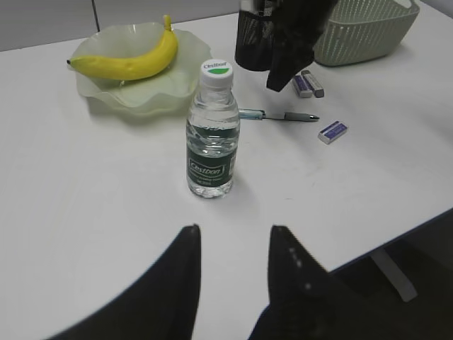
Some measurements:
> To pick up the bottle located at (211, 135), how wide is it across in cm?
5.5cm
> Find the depth of the bottle located at (211, 135). [cm]
35.4cm
